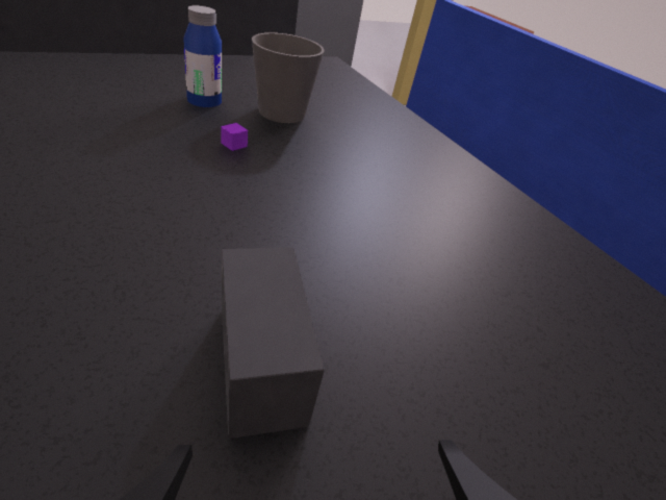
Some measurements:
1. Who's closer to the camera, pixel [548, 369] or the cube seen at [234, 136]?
pixel [548, 369]
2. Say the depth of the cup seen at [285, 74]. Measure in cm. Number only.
48.5
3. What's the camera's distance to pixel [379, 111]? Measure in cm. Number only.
61.7
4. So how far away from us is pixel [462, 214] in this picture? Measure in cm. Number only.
44.1
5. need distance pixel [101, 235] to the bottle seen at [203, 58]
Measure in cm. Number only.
27.2
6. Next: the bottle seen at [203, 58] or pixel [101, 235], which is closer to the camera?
pixel [101, 235]
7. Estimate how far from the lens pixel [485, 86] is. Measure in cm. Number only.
76.6
